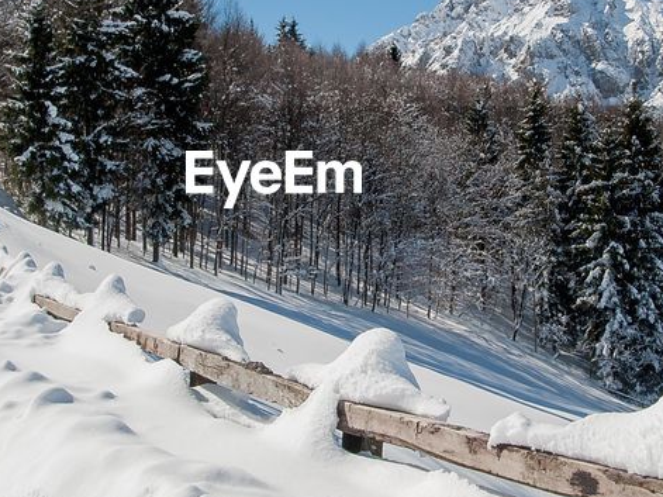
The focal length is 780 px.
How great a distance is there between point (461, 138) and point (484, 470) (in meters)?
42.1

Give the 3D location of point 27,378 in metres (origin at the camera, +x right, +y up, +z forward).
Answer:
(-2.24, -0.94, 6.28)

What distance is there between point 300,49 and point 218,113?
1557 cm

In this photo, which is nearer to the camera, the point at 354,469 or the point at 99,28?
the point at 354,469

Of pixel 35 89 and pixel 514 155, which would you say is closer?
pixel 35 89

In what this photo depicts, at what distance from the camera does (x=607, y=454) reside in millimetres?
3629

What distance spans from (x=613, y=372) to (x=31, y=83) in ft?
89.9

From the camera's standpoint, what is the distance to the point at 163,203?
111 feet

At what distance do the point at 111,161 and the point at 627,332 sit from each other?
23.1 m

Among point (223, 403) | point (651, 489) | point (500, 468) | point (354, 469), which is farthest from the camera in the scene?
point (223, 403)

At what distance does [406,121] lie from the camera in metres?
42.1

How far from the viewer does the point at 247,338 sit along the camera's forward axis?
14042mm

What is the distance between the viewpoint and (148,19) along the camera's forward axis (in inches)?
1257

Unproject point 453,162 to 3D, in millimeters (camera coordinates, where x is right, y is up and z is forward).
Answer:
(6843, 4750, 42218)

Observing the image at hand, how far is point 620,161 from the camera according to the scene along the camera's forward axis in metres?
33.9

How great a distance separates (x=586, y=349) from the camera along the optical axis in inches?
1438

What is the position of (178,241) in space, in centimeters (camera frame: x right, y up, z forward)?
(-664, 43, 3592)

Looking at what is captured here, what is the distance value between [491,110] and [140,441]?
192 ft

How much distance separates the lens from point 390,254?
40.8 metres

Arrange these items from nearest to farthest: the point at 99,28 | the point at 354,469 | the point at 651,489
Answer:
the point at 651,489, the point at 354,469, the point at 99,28

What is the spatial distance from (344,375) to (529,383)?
2728 centimetres

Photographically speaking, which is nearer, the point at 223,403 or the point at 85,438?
the point at 85,438

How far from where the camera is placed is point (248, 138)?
40047mm
